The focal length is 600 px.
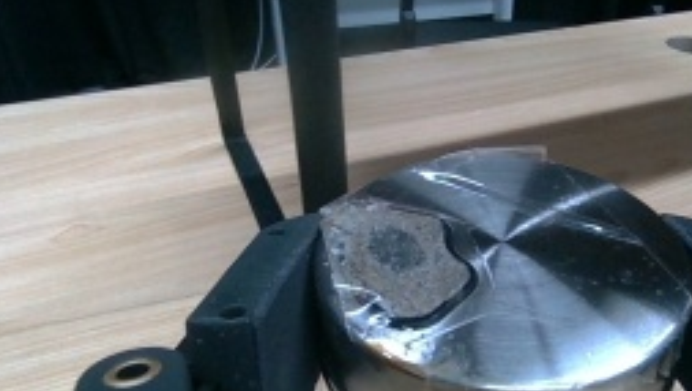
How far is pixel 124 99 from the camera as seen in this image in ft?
1.08

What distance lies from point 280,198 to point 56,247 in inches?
3.11

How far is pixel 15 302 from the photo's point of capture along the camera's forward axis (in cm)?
19.8

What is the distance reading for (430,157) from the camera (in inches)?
10.25

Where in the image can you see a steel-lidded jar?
(504, 307)

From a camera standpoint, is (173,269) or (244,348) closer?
(244,348)

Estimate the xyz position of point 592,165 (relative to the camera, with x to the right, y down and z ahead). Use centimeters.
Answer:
(10.6, -1.3, 24.5)

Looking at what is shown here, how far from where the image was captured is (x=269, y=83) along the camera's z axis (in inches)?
13.49

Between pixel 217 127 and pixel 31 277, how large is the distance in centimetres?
11.6

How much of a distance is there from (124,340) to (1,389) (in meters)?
0.03

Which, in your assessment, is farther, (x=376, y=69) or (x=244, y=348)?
(x=376, y=69)

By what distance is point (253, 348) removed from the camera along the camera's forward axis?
0.07 meters

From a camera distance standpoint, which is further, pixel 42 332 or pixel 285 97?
pixel 285 97

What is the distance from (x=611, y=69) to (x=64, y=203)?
0.954 ft

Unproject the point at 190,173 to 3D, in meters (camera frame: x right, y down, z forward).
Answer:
(-0.064, -0.009, 0.260)

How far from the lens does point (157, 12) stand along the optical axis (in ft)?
7.26

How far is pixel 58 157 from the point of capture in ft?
0.91

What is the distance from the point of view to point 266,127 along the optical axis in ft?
0.97
